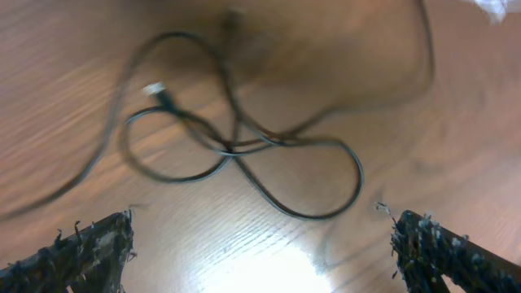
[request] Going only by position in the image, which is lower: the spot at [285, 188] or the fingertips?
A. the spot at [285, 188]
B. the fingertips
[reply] B.
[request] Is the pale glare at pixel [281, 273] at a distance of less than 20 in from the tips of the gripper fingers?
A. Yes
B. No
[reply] A.
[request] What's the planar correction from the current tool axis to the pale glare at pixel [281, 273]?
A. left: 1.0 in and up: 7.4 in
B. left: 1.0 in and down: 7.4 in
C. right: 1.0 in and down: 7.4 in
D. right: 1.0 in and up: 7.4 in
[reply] C.
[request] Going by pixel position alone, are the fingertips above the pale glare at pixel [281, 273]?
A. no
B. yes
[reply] B.
